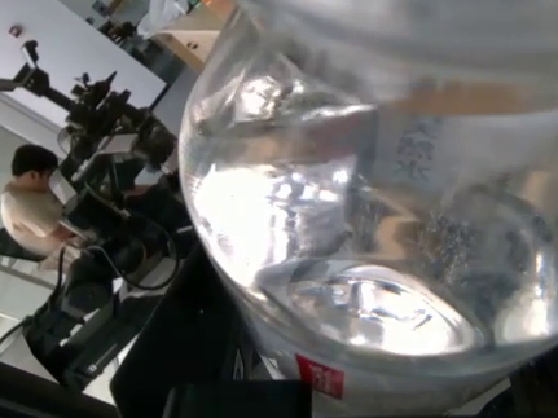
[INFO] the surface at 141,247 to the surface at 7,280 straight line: 331.7 cm
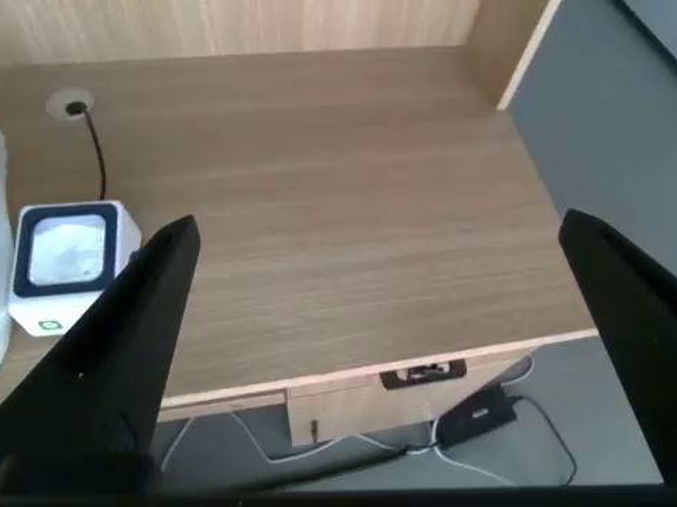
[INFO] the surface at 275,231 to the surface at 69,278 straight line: 20.9 cm
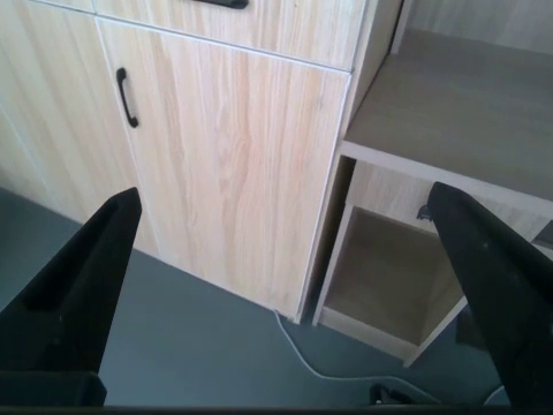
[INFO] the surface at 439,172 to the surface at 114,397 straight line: 95.8 cm
